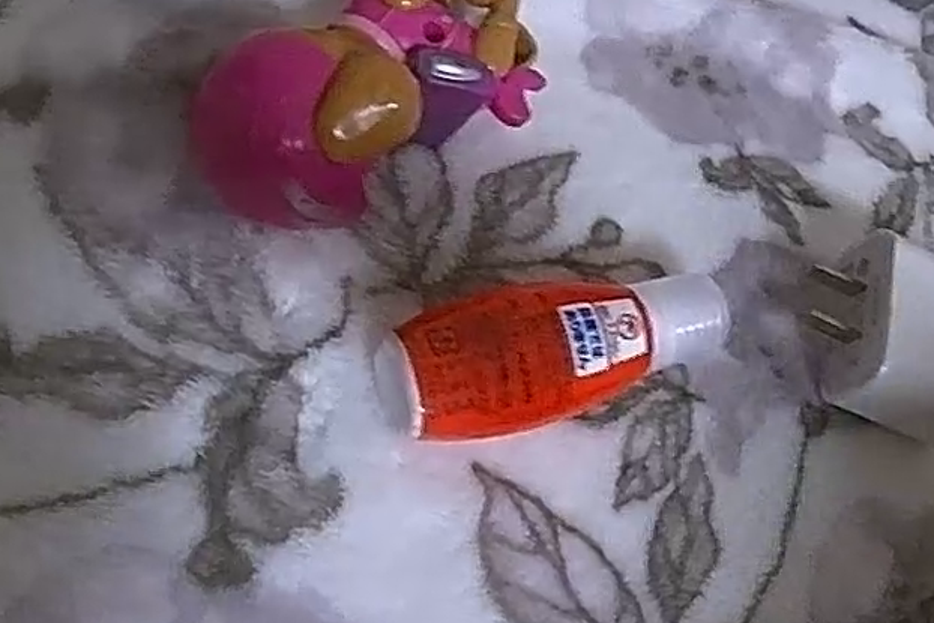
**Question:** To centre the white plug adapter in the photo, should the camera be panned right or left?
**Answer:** right

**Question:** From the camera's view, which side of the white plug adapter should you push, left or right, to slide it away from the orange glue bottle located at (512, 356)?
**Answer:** left

